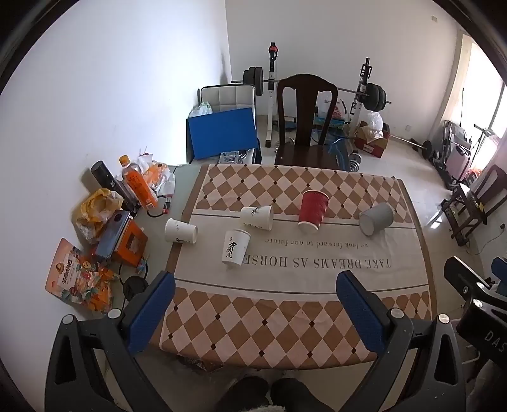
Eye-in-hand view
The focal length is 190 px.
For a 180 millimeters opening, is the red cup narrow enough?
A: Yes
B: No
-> A
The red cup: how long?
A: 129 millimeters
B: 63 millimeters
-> A
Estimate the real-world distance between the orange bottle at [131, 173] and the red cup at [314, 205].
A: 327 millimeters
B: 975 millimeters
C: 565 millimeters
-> C
